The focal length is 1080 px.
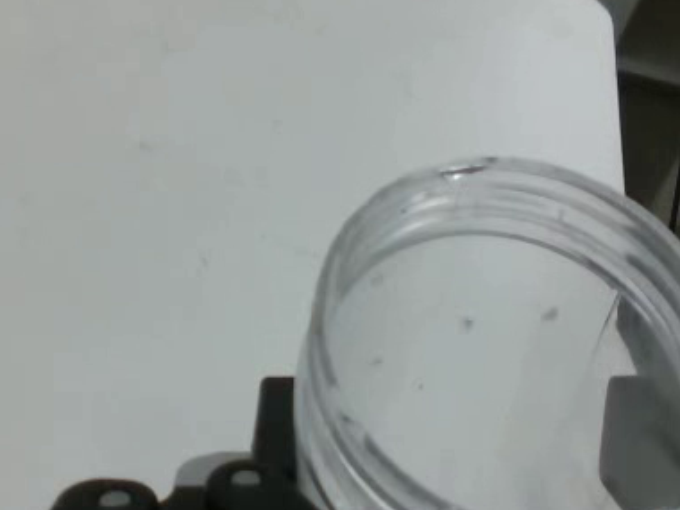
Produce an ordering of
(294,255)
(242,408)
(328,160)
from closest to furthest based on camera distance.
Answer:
(242,408) → (294,255) → (328,160)

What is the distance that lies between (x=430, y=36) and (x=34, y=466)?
361mm

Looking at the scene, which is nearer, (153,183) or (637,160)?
(153,183)

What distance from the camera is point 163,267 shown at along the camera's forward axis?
518 mm

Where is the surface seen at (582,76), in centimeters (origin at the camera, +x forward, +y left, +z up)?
(66.4, -14.4, 10.7)

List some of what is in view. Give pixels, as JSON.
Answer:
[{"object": "jar", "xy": [527, 369]}]

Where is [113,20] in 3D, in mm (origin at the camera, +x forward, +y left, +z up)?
(624, 130, 135)

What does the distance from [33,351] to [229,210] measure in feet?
0.42

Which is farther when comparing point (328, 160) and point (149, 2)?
point (149, 2)

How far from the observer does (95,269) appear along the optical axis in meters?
0.51

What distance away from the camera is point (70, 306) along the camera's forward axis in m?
0.49

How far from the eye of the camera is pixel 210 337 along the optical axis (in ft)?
1.63

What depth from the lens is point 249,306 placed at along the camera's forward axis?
51.2 centimetres

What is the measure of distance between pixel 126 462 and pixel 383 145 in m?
0.24

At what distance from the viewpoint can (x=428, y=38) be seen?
0.66m

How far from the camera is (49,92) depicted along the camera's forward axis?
57.9cm

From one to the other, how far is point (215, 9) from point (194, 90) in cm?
7.1

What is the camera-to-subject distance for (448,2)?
0.69m
